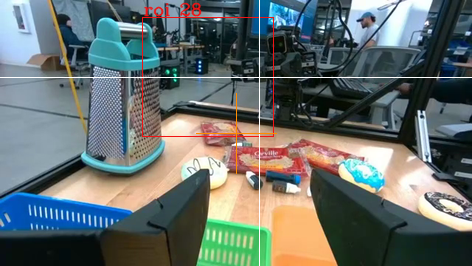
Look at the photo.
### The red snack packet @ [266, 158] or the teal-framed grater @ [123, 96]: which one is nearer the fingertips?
teal-framed grater

